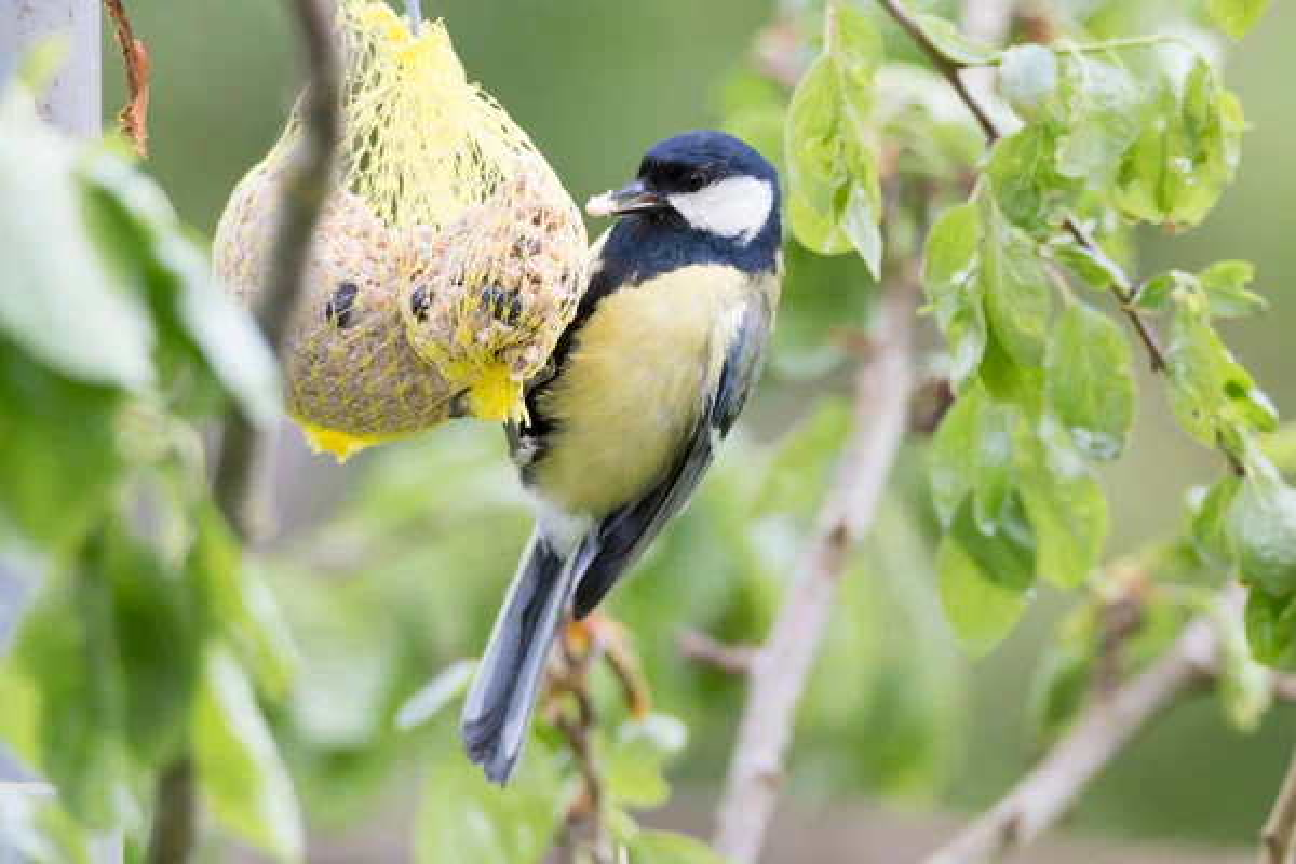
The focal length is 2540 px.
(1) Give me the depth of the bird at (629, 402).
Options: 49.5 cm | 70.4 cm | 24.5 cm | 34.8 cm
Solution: 49.5 cm
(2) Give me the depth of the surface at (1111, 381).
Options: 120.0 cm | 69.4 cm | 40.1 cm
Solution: 40.1 cm
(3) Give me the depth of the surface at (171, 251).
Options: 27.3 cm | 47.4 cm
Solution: 27.3 cm
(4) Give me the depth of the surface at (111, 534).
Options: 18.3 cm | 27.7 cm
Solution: 27.7 cm
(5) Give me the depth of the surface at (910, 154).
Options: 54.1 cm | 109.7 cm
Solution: 54.1 cm
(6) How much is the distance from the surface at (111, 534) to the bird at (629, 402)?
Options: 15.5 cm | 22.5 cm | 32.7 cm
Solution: 22.5 cm
